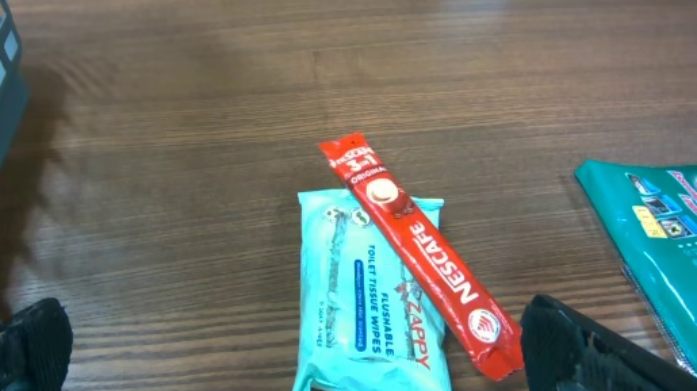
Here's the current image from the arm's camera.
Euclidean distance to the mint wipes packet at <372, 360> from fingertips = 11.0 cm.
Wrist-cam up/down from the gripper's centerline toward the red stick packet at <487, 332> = Down.
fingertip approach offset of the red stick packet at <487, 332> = 7.4 cm.
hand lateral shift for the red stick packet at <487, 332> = Right: 8.6 cm.
